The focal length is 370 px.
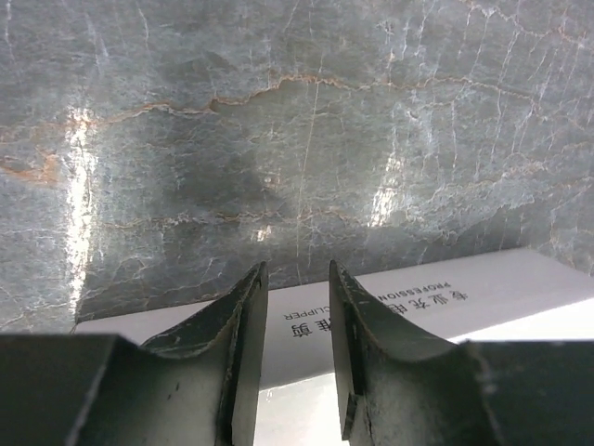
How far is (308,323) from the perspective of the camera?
6.34 inches

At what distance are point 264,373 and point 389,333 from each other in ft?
0.236

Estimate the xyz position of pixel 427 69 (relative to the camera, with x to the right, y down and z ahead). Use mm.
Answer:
(59, -73, 170)

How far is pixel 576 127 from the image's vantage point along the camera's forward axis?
0.219 meters

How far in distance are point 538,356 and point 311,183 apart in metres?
0.144

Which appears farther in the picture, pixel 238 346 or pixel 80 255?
pixel 80 255

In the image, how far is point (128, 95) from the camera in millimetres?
133

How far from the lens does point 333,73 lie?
0.512 feet

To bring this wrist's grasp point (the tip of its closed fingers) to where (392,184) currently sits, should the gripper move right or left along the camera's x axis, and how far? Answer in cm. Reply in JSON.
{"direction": "right", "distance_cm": 4.8}

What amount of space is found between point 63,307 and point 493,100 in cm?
22.9

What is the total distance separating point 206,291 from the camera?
17.5 centimetres

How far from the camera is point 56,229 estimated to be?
14.2cm

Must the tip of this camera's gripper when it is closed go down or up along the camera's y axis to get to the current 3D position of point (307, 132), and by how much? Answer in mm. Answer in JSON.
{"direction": "up", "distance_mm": 59}

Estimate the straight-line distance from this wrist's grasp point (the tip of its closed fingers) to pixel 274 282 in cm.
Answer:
4.0

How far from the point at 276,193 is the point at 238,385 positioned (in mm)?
101

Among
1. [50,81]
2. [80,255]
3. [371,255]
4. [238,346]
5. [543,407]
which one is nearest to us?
[543,407]

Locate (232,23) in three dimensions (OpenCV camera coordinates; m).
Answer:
(-0.026, -0.076, 0.136)

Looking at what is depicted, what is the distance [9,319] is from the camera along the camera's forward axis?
0.148 meters

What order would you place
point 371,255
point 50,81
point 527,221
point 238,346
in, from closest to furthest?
point 238,346
point 50,81
point 371,255
point 527,221

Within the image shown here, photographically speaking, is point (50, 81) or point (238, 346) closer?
point (238, 346)

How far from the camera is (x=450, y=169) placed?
19.8 centimetres

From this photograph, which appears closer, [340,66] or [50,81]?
[50,81]

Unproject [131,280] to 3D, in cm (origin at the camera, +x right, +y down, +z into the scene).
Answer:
(-7.5, 2.5, 16.0)

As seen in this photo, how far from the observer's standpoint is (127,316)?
164 mm

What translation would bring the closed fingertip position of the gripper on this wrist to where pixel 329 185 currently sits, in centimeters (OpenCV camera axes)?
(1.5, -3.7, 2.6)

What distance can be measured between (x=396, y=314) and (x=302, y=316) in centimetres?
8.1
